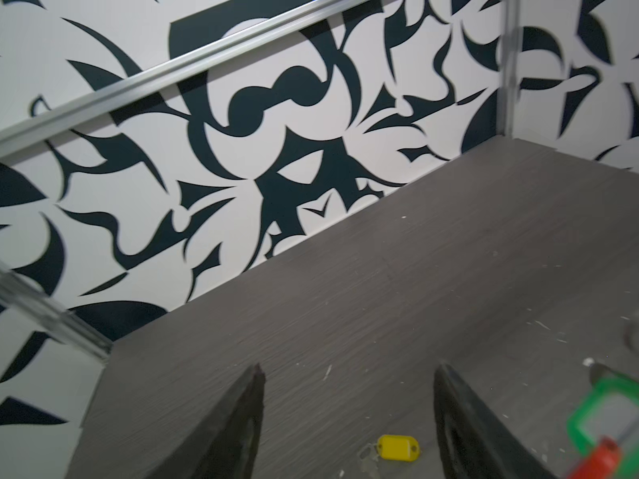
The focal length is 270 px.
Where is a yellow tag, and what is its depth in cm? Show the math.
Location: (398, 448)
Opposite edges: (376, 446), (420, 450)
Size in pixels = sqrt((420 - 376)**2 + (450 - 446)**2) = 44 px
Actual size ~ 5.1 cm
Distance = focal length * actual size / size in pixels = 270 * 5.1 / 44 = 31.3 cm
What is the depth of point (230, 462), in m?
0.07
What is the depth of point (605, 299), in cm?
36.8
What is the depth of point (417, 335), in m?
0.41
